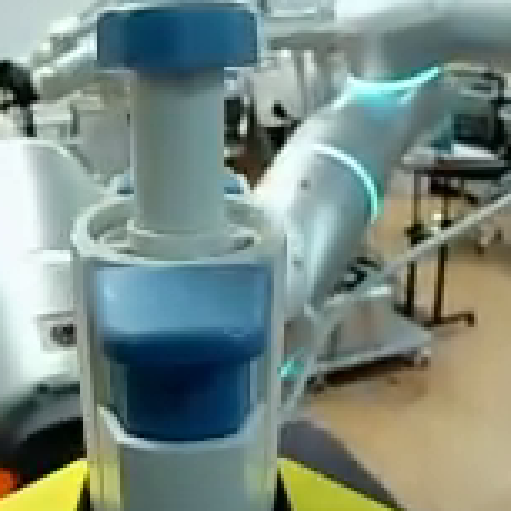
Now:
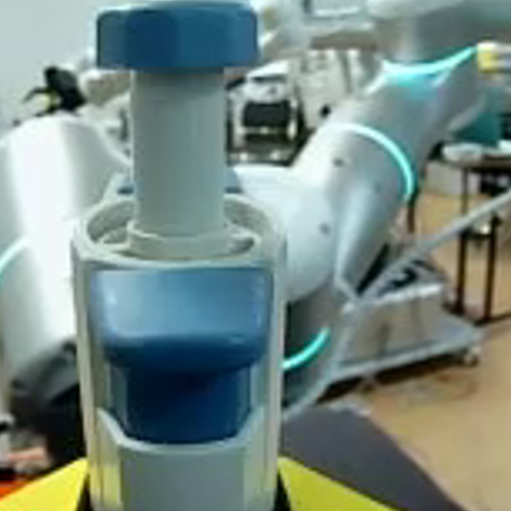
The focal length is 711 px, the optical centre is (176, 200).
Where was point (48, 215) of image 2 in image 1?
[18, 244]
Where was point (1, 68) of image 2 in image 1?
out of view
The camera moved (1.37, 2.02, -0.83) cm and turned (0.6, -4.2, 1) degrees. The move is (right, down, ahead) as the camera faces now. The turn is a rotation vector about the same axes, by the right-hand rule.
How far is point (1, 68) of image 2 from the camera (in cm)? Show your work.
In image 1: out of view, so can't triangulate
Depth ≈ 513.1 cm
